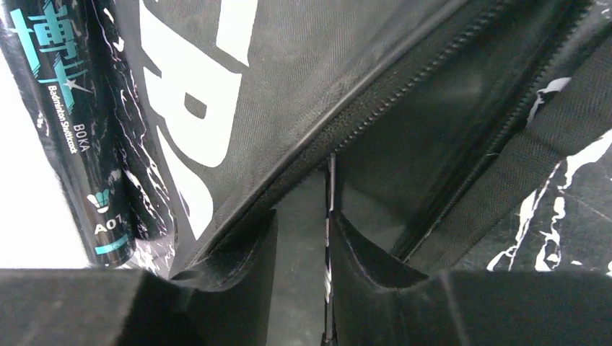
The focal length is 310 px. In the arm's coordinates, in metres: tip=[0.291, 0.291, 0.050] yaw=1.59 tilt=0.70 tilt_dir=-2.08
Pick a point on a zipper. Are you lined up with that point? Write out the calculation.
Zipper: at (513, 122)
Where the gripper would land if it went straight down: (335, 190)
Error right in the image ≈ 0.068 m
Error up in the image ≈ 0.054 m
Image right, in the arm's axes = (cos(yaw), sin(yaw)) = (cos(1.59), sin(1.59)) = (-0.019, 1.000)
Image up, in the arm's axes = (-sin(yaw), cos(yaw)) = (-1.000, -0.019)
Move = error right * image right + error up * image up = 0.068 * (-0.019, 1.000) + 0.054 * (-1.000, -0.019) = (-0.055, 0.067) m
Target = tip + move = (0.291, 0.291) + (-0.055, 0.067) = (0.236, 0.358) m
Length of the move = sqrt((-0.055)^2 + 0.067^2) = 0.087 m
Lined up (within 0.02 m)? 0.087 >= 0.02, so no
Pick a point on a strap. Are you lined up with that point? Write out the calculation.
Strap: at (572, 122)
Where the gripper would land if it went straight down: (335, 190)
Error right in the image ≈ 0.085 m
Error up in the image ≈ 0.056 m
Image right, in the arm's axes = (cos(yaw), sin(yaw)) = (cos(1.59), sin(1.59)) = (-0.019, 1.000)
Image up, in the arm's axes = (-sin(yaw), cos(yaw)) = (-1.000, -0.019)
Move = error right * image right + error up * image up = 0.085 * (-0.019, 1.000) + 0.056 * (-1.000, -0.019) = (-0.058, 0.084) m
Target = tip + move = (0.291, 0.291) + (-0.058, 0.084) = (0.233, 0.375) m
Length of the move = sqrt((-0.058)^2 + 0.084^2) = 0.102 m
Lined up (within 0.02 m)? 0.102 >= 0.02, so no
